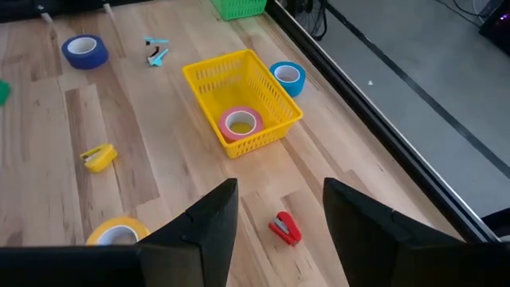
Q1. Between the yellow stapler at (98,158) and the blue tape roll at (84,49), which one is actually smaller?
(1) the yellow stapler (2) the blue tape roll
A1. (1) the yellow stapler

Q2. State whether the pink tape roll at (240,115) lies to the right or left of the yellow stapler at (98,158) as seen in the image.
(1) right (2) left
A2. (1) right

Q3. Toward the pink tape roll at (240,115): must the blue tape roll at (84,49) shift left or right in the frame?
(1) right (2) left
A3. (1) right

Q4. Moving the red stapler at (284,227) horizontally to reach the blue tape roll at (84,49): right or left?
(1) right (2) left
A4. (2) left

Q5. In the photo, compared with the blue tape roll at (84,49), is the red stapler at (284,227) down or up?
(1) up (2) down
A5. (2) down

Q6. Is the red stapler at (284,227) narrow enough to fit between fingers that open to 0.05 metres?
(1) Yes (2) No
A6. (1) Yes

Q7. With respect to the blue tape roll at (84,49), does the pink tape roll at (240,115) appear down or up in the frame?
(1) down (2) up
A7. (1) down

